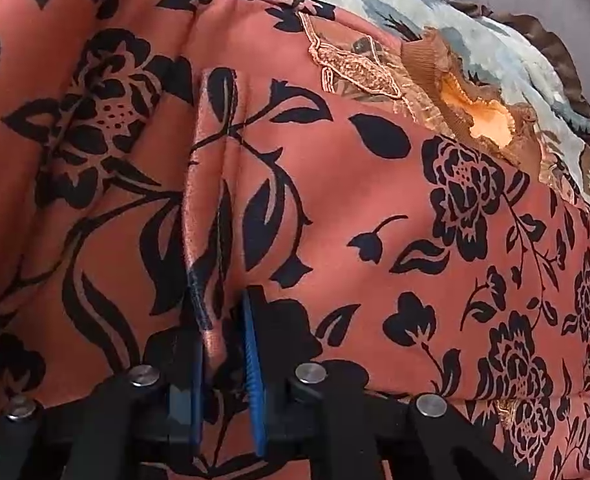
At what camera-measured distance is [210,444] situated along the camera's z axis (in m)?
0.106

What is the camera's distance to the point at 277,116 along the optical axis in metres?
0.143

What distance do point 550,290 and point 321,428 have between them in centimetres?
22.6

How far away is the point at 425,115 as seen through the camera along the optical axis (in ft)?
0.652

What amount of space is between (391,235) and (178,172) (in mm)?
84

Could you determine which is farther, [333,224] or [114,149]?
[333,224]

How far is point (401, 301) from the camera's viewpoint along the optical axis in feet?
0.488

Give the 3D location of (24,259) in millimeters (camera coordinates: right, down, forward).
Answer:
(-67, 6, 83)

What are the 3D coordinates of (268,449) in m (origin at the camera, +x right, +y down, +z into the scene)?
(-0.003, 0.040, 0.068)

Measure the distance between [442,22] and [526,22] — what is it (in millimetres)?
164

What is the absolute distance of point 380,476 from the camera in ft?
0.182

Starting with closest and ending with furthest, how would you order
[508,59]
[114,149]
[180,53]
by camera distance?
[114,149] < [180,53] < [508,59]

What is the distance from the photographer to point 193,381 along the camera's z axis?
8.1cm

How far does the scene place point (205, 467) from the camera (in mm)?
103

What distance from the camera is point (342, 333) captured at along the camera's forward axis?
132mm

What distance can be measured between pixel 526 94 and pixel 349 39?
0.852ft

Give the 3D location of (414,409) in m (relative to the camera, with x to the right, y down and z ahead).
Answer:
(0.025, 0.034, 0.073)

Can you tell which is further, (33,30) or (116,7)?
(116,7)

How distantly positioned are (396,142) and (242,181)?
0.252ft

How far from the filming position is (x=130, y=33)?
0.123 m

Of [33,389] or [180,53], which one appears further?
[180,53]

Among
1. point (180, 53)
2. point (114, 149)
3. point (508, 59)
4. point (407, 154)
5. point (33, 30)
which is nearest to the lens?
point (33, 30)

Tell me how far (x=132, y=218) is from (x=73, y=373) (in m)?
0.049
